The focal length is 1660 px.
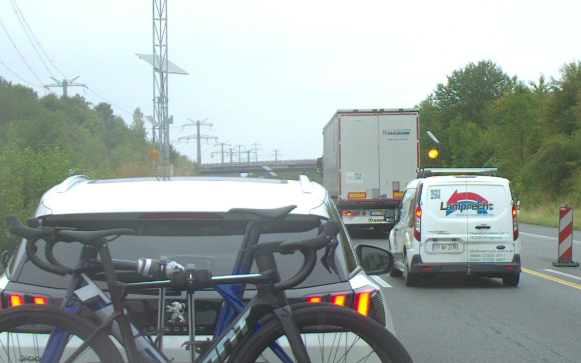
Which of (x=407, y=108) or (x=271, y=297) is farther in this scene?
(x=407, y=108)

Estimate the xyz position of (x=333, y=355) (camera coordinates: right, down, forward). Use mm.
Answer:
(159, 645, 6214)

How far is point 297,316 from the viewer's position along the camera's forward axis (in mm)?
5990

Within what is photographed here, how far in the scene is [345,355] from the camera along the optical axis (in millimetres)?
6241

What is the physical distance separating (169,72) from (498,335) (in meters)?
48.3

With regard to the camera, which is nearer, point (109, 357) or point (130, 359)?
point (109, 357)

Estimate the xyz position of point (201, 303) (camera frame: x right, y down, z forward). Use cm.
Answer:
(-31, 42, 570)

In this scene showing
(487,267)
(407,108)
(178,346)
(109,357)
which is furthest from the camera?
(407,108)

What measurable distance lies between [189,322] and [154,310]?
0.18 m

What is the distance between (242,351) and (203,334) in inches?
14.3

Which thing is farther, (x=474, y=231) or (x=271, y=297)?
(x=474, y=231)

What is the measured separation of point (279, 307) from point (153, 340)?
705 mm

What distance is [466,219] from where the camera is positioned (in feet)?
83.7

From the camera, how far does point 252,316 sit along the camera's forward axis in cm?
576

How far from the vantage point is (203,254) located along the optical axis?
583cm

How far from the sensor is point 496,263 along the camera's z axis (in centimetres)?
2546

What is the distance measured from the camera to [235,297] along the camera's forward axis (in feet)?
18.5

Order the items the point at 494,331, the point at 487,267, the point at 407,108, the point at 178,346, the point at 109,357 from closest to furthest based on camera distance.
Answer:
the point at 109,357, the point at 178,346, the point at 494,331, the point at 487,267, the point at 407,108

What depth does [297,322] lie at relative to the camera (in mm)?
5687

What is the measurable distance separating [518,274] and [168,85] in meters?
40.4

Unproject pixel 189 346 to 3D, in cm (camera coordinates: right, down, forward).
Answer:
(-37, 60, 611)

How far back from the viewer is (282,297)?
5571 mm

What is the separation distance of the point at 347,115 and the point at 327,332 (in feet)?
152
